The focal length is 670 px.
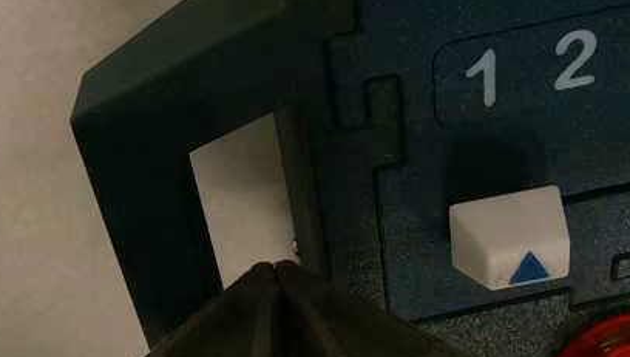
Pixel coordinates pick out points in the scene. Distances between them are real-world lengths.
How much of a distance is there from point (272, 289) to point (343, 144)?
3.1 cm

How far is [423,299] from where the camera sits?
13.0cm

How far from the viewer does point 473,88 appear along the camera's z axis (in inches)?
4.30

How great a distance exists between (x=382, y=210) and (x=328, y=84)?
0.086 ft

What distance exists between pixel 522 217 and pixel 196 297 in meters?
0.057

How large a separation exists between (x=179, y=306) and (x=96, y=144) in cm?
3.5

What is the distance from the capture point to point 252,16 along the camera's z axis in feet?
0.324

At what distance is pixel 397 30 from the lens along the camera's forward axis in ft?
0.333

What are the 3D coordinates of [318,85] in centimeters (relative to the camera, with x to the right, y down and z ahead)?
(0.0, -1.4, 10.3)

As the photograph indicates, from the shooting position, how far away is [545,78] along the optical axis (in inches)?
4.36

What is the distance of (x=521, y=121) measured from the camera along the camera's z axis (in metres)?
0.114

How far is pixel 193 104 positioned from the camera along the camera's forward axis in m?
0.101

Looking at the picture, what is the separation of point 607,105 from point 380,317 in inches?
2.02

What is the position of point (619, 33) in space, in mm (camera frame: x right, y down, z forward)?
(47, -23, 109)

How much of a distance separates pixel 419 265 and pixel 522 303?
2.4cm

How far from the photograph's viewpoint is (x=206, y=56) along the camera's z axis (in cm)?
9.8

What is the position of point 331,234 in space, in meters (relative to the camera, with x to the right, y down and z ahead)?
(0.002, 0.010, 0.118)

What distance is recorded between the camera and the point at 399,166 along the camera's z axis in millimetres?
114
